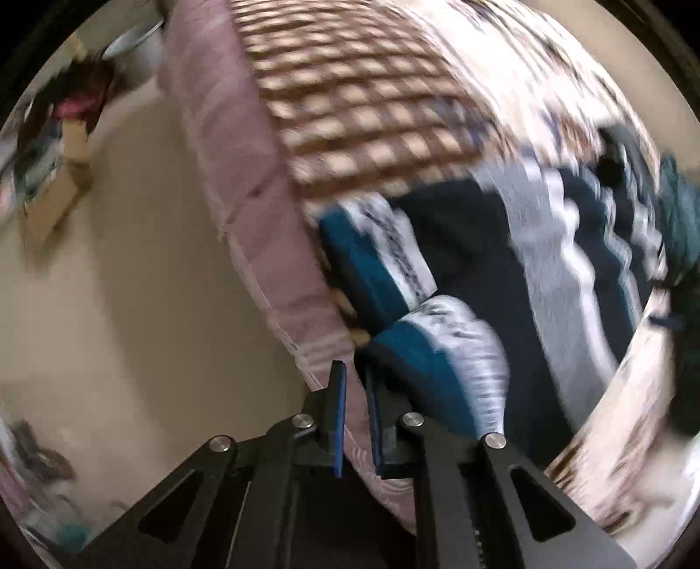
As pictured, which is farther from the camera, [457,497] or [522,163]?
[522,163]

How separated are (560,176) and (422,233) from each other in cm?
21.6

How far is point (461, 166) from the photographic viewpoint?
7.98 inches

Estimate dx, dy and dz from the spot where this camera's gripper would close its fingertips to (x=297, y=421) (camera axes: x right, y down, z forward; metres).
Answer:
(-0.017, 0.002, -0.057)

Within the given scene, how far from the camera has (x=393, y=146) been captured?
183mm

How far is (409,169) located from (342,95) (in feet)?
0.273

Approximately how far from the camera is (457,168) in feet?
0.661

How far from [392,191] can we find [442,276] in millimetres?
73

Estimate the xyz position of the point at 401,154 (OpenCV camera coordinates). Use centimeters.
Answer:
(3.6, -11.2, 18.6)

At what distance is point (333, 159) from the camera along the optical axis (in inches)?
6.94

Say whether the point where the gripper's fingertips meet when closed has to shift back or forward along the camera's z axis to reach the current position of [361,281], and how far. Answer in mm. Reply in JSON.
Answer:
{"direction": "forward", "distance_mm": 49}

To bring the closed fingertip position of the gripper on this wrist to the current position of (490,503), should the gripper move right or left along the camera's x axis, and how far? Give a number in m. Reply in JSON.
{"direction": "right", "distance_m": 0.033}

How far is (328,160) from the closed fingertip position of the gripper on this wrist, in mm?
143

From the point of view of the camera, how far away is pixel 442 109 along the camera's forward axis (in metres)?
0.194

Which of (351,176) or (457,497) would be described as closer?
(457,497)

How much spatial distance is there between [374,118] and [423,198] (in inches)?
2.96

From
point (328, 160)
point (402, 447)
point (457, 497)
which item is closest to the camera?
point (457, 497)

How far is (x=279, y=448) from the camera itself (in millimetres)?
62

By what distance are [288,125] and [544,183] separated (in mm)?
251

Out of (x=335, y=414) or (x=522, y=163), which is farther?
(x=522, y=163)

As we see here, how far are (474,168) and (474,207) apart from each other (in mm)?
47

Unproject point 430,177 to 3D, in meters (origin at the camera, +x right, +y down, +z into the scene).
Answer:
(0.061, -0.097, 0.196)

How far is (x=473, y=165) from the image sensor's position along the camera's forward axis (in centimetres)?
20.4

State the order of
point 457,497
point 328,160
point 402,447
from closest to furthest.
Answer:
point 457,497, point 402,447, point 328,160

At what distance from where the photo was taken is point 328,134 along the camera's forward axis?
0.563 ft

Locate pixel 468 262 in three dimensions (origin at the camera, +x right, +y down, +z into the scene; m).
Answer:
(0.084, -0.027, 0.187)

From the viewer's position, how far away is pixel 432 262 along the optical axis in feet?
0.606
